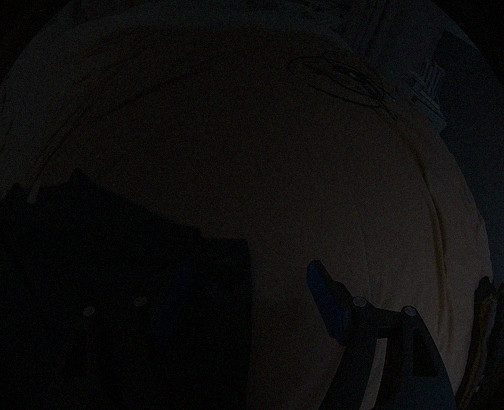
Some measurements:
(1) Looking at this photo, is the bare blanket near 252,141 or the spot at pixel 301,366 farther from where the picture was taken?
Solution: the bare blanket near 252,141
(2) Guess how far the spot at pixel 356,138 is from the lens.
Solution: 22.3 cm
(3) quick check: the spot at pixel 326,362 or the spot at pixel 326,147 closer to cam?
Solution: the spot at pixel 326,362
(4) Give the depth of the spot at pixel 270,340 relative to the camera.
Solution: 11.2 cm
